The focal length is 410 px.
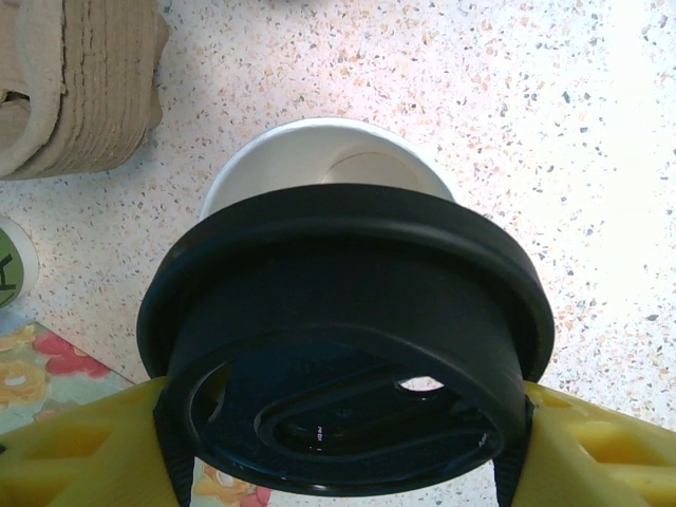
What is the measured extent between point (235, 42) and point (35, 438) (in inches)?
8.21

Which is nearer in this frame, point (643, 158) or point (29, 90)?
point (29, 90)

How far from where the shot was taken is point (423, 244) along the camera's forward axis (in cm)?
6.2

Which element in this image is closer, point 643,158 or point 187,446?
point 187,446

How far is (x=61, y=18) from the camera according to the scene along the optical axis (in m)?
0.135

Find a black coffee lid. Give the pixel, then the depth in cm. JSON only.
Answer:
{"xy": [348, 338], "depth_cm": 5.7}

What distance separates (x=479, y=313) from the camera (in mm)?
65

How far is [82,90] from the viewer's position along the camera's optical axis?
151 mm

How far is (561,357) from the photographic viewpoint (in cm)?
23.1

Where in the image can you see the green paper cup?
(317, 149)

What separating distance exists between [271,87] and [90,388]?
22.9 centimetres

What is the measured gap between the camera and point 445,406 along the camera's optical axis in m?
0.083

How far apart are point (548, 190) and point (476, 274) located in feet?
0.548

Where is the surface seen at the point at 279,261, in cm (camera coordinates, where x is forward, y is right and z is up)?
(6.3, -0.9, -0.1)

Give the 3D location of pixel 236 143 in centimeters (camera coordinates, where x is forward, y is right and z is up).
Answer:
(23.3, -5.8, 6.2)

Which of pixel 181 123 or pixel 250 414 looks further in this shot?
pixel 181 123

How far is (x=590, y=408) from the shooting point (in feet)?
0.246

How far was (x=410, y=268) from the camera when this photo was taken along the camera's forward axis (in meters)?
0.063

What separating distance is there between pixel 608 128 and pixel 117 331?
319mm
